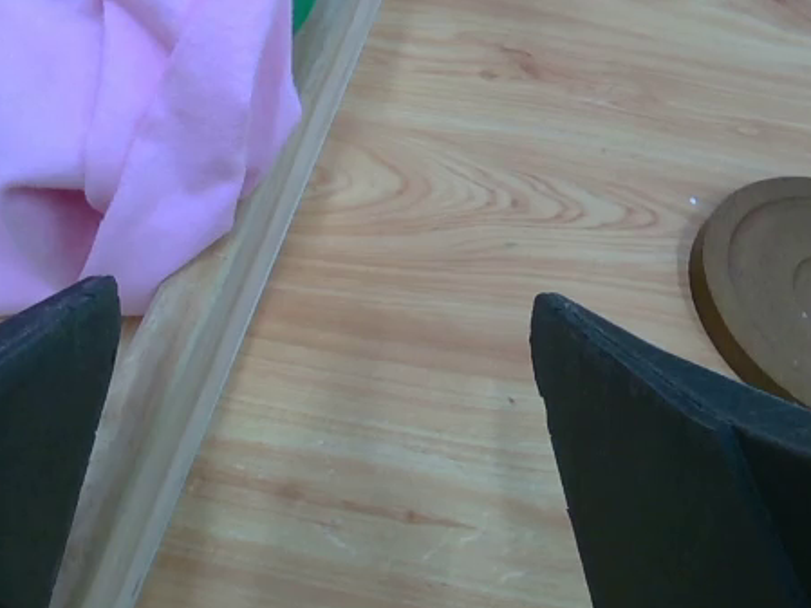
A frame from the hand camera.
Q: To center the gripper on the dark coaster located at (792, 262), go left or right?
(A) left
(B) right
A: B
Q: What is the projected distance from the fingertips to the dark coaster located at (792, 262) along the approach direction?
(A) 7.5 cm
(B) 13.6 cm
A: A
